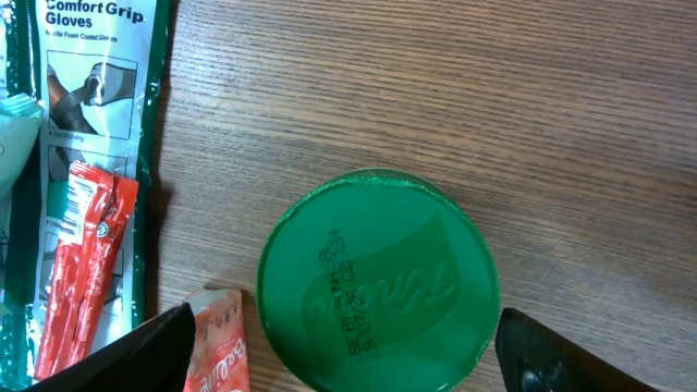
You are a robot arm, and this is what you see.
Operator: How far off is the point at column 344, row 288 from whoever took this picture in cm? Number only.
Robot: 9.0
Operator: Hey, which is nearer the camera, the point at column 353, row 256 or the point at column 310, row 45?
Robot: point at column 353, row 256
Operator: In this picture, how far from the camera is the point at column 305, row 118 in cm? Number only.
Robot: 17.5
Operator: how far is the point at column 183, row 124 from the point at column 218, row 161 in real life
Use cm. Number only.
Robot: 2.7
